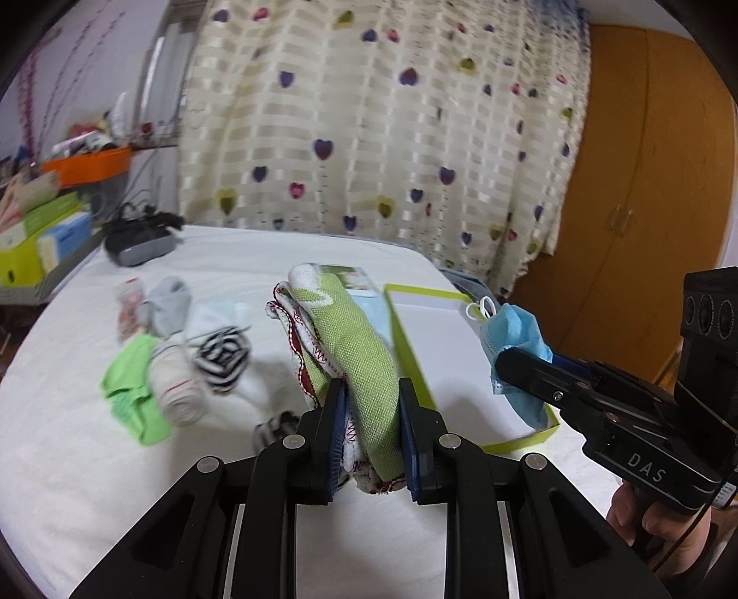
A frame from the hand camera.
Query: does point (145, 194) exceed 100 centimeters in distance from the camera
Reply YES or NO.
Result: NO
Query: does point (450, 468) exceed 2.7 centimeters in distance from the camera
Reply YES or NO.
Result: YES
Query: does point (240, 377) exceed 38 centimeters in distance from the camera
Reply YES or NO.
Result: NO
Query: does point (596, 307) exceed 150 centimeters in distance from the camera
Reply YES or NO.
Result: NO
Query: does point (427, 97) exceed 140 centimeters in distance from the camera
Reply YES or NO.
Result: NO
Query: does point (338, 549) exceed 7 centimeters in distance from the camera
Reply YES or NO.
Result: YES
